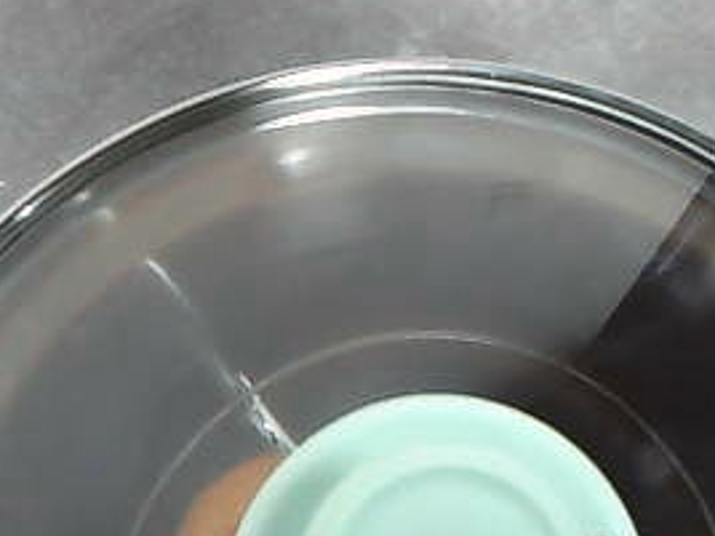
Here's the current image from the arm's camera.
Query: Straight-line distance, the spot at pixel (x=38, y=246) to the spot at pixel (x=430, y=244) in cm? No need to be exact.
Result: Roughly 6 centimetres.
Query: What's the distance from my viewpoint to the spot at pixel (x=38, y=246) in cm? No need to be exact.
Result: Roughly 17 centimetres.
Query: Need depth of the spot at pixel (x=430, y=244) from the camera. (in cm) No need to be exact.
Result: Roughly 18 centimetres.
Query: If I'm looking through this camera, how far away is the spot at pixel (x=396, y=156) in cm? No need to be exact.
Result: Roughly 18 centimetres.
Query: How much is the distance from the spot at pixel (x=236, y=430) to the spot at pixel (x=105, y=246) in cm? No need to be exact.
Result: Roughly 3 centimetres.
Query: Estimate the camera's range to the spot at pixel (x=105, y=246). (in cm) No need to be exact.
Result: Roughly 17 centimetres.
